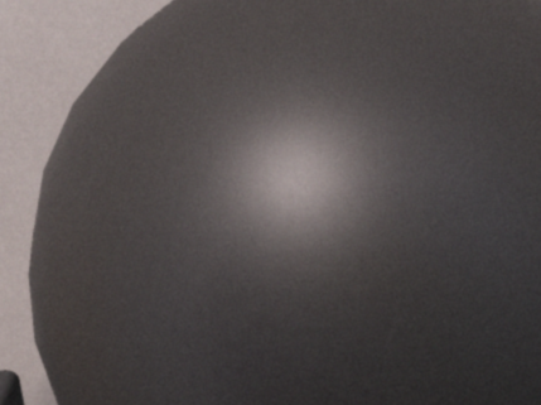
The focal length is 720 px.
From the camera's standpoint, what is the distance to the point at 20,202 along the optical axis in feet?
0.311

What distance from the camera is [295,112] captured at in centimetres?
4.2

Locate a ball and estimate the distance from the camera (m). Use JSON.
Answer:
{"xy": [361, 245], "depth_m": 0.039}

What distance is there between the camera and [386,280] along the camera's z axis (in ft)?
0.128

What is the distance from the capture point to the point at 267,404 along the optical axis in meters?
0.040

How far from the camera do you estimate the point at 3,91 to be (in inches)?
3.51

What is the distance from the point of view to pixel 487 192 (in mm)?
40

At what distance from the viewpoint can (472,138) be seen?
0.041 meters

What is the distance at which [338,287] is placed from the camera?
39 mm
